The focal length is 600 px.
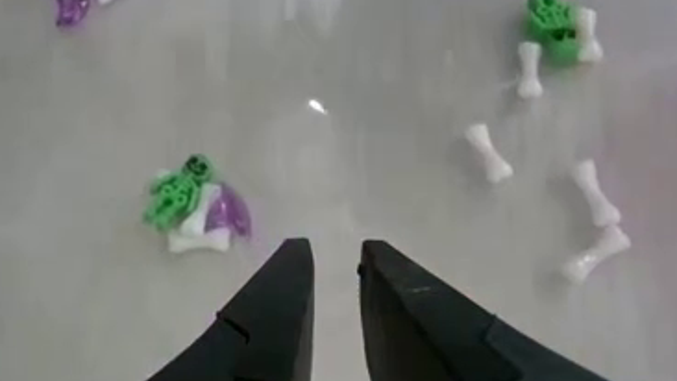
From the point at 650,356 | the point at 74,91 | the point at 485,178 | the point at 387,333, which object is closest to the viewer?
the point at 387,333

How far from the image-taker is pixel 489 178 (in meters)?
0.226

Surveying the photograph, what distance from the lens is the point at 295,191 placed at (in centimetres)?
23.6

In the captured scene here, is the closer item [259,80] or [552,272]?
[552,272]

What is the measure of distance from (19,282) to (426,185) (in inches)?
6.55

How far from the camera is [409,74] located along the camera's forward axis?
25.2 centimetres

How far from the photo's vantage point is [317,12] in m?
0.275

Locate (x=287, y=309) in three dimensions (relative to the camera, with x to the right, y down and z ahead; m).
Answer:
(-0.007, 0.015, 0.077)

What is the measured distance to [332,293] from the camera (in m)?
0.216

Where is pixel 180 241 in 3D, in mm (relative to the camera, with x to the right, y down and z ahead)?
(-61, 19, 228)

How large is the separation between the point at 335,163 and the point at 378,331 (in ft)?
0.488

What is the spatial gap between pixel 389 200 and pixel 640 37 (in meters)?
0.120

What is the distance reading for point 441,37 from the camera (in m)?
0.258

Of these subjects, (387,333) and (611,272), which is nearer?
(387,333)

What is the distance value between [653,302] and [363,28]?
0.508ft

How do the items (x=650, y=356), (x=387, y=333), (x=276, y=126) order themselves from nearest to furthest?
(x=387, y=333)
(x=650, y=356)
(x=276, y=126)

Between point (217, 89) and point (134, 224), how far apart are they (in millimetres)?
70

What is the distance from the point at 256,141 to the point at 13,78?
0.137m

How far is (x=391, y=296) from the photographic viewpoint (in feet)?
0.284

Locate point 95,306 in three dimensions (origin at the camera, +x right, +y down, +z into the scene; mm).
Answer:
(-94, 44, 226)

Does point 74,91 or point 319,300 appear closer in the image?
point 319,300

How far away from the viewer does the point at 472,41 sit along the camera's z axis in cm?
25.5

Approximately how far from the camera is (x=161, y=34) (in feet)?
0.929
